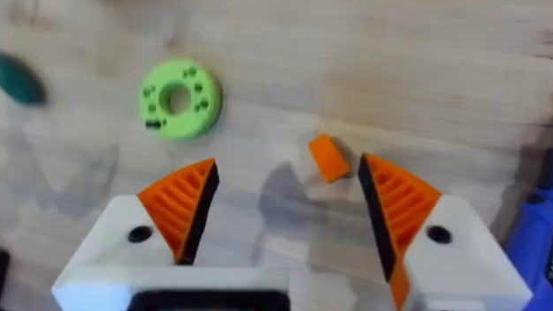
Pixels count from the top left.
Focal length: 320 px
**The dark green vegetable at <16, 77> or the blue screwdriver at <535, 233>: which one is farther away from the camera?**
the dark green vegetable

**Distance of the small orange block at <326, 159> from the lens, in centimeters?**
25.2cm

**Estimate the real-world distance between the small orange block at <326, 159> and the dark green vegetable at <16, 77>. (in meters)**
0.383m

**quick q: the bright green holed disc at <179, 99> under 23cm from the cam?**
no

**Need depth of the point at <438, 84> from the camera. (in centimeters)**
30.8cm

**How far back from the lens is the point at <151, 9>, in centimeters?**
37.9cm

